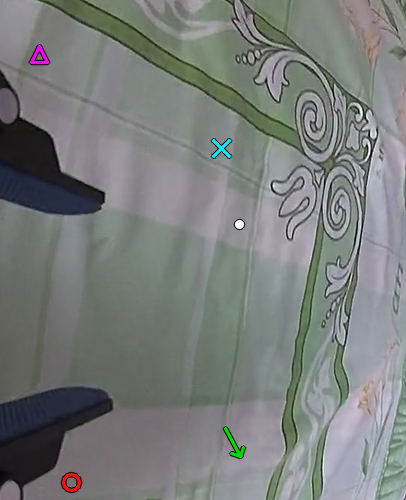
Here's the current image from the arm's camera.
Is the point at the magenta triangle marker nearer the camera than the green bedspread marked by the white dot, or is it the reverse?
Between the point at the magenta triangle marker and the green bedspread marked by the white dot, the lens is nearest to the point at the magenta triangle marker.
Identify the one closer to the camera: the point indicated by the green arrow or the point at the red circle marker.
Measured from the camera, the closer of the point indicated by the green arrow and the point at the red circle marker is the point at the red circle marker.
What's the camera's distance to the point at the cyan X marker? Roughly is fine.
Seen from the camera, the point at the cyan X marker lies at a depth of 0.33m.
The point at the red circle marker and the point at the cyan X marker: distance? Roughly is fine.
Between the point at the red circle marker and the point at the cyan X marker, the distance is 0.25m.
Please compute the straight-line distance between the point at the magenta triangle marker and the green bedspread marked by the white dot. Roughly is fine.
Straight-line distance, the point at the magenta triangle marker to the green bedspread marked by the white dot: 0.19m.
